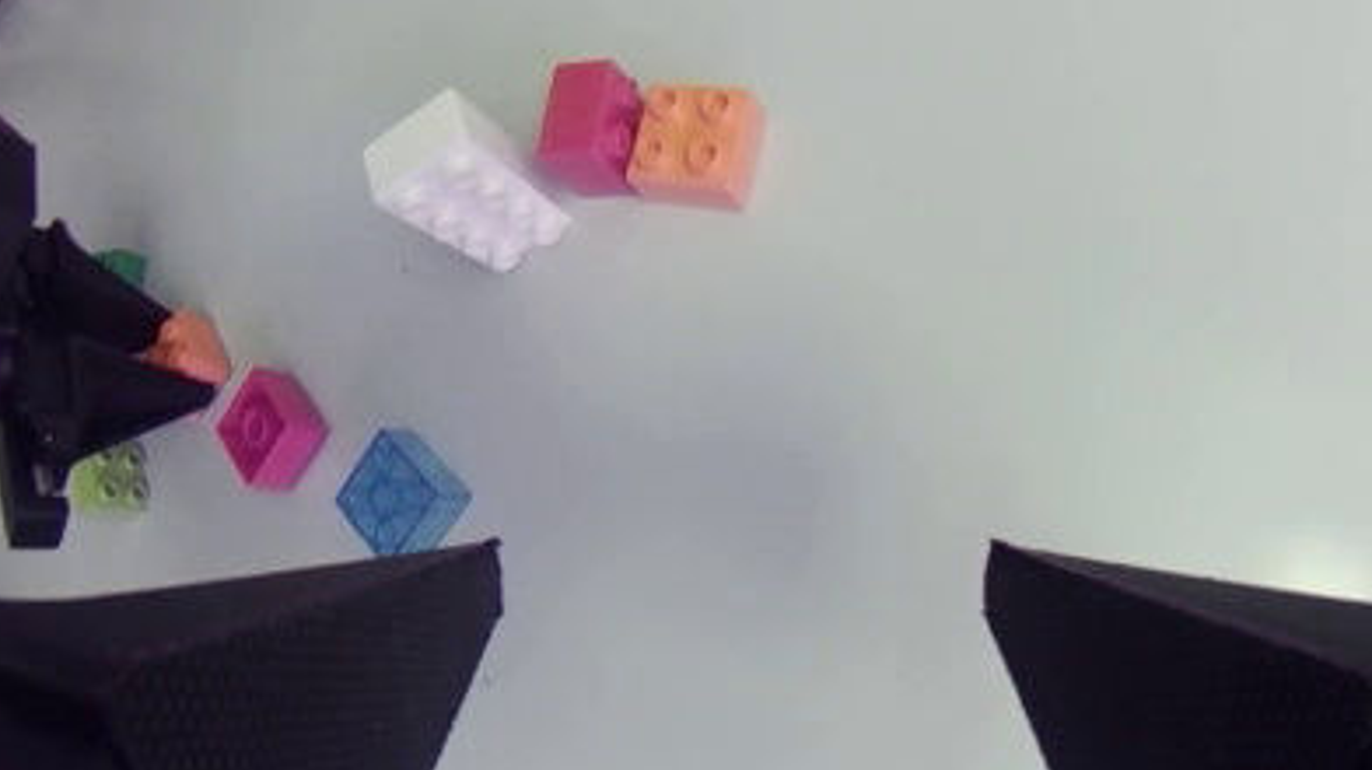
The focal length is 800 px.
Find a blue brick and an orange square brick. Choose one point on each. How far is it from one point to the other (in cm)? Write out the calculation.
Blue brick: at (407, 498), depth ≈ 21.8 cm
Orange square brick: at (694, 155), depth ≈ 21.3 cm
Offset in the image plane ≈ 13.0 cm
Depth offset = 21.8 - 21.3 = 0.5 cm
Distance = sqrt(offset in the image plane^2 + depth offset^2) = sqrt(13.0^2 + 0.5^2) = 13.0 cm
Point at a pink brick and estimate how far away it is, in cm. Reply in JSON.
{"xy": [267, 428], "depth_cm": 23.6}
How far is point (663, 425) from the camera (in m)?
0.222
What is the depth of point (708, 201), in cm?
22.5
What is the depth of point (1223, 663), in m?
0.060
